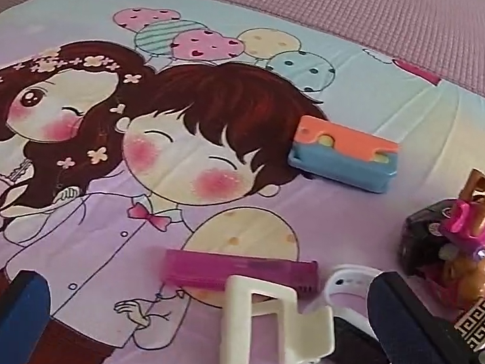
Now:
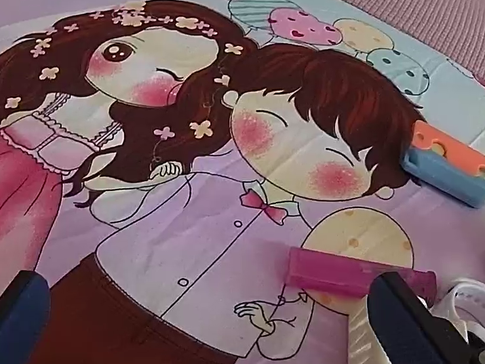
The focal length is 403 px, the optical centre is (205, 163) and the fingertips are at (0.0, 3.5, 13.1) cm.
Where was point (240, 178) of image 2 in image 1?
[129, 193]
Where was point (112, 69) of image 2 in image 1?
[27, 113]
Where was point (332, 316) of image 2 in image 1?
[207, 309]
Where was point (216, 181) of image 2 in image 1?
[108, 199]
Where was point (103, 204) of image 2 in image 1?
[14, 228]
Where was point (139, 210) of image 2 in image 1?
[42, 230]
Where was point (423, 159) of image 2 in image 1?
[307, 152]
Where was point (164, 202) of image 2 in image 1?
[63, 222]
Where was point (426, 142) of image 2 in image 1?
[311, 136]
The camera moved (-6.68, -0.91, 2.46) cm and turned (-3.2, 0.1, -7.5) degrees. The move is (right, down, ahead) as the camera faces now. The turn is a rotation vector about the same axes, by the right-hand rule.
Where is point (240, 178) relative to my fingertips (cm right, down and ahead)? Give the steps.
In image 1: (129, 193)
Lens distortion: small
Without the rotation = (129, 193) rotated by (3.2, -0.1, 7.5) degrees = (127, 160)
Parallax in x = 127 − 240 = -113 px
Pixels from centre = 127 − 205 = -78 px
Depth = (focal length × move right − pixels from centre × move ahead) / parallax = (403 × (-6.68) − (-78) × 2.46) / (-113) = (-2692.04 − (-191.88)) / (-113) = -2500.16 / (-113) = 22.1 cm
Right of the camera = (x − centre x) × depth / focal length = (240 − 205) × 22.1 / 403 = 1.9 cm
Down from the camera = (y − centre y) × depth / focal length = (178 − 163) × 22.1 / 403 = 0.8 cm
From the fingertips = (right, down, depth) − fingertips = (1.9, 0.8, 22.1) − (0.0, 3.5, 13.1) = (1.9, -2.7, 9.0) cm
Would the fingertips close on that exact spot? no
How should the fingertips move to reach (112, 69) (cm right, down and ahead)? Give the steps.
In image 1: (27, 113)
Lens distortion: too large to triangulate
Estimated depth ≈ 25.4 cm
Right of the camera ≈ -6.1 cm
Down from the camera ≈ -6.2 cm
From the fingertips = (right, down, depth) − fingertips = (-6.1, -6.2, 25.4) − (0.0, 3.5, 13.1) = (-6.1, -9.7, 12.3) cm
Would the fingertips close on that exact spot? no
